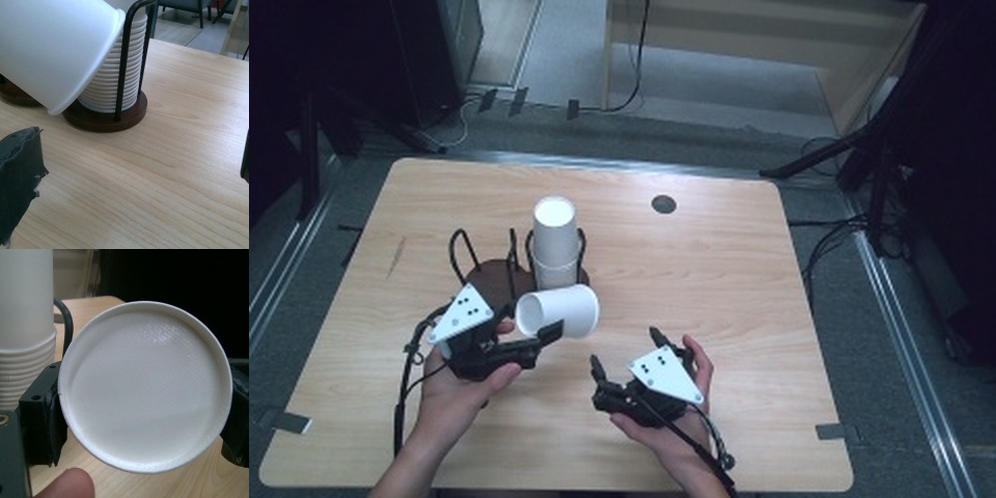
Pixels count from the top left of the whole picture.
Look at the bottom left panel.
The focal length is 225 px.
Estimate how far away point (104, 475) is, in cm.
21.1
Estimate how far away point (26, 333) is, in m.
0.15
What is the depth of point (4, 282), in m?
0.13
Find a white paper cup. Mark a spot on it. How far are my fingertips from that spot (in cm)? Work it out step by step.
Where the fingertips would meet: at (135, 386), depth ~ 11.2 cm
White paper cup: at (144, 385), depth ~ 8.3 cm
Ahead = object depth - fingertip depth = 8.3 - 11.2 = -2.9 cm
Right of the fingertips ~ 0.1 cm
Down from the fingertips ~ -0.2 cm
Straight-line distance = sqrt(ahead**2 + right**2 + down**2) = sqrt((-2.9)**2 + 0.1**2 + (-0.2)**2) = 2.9 cm
